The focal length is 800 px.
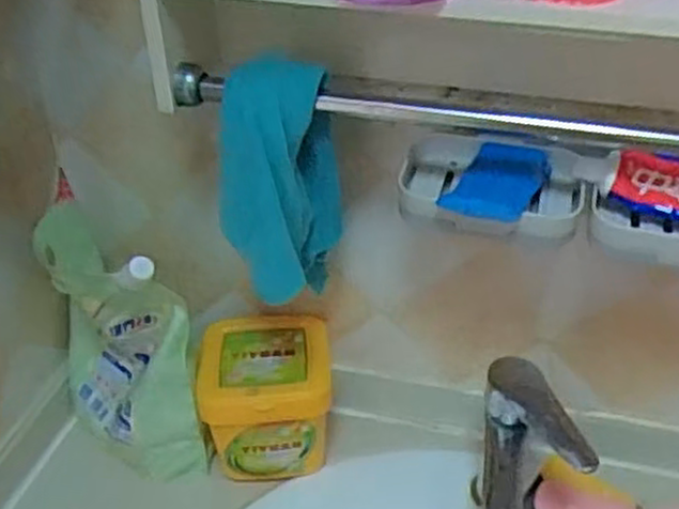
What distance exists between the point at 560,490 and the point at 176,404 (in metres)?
0.347

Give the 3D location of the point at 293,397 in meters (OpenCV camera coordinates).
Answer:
(-0.040, 0.123, 0.692)

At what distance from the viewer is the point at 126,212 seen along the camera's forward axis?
2.443ft

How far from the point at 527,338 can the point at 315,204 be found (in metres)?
0.238

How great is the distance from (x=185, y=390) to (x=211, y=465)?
10.3 centimetres

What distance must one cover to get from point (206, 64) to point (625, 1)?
12.08 inches

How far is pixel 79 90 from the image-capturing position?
0.690m

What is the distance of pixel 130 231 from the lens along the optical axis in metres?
0.749

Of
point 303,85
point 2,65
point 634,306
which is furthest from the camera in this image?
point 634,306

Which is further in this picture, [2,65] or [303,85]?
[2,65]

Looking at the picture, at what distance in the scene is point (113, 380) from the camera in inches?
30.04

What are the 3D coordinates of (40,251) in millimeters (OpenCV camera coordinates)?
(-238, -2, 642)

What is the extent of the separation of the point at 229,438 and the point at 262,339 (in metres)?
0.094

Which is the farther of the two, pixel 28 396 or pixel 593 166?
pixel 28 396

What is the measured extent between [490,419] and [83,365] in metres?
0.405

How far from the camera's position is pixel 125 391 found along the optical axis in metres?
0.751

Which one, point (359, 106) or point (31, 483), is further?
point (31, 483)

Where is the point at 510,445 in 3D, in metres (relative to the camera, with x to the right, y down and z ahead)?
(0.137, 0.153, 0.644)

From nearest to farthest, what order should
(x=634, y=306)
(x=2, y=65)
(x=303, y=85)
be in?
1. (x=303, y=85)
2. (x=2, y=65)
3. (x=634, y=306)

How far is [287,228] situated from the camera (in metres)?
0.563

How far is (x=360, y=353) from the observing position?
0.807 m

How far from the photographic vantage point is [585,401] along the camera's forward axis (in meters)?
0.754

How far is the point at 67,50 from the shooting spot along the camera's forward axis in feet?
2.206
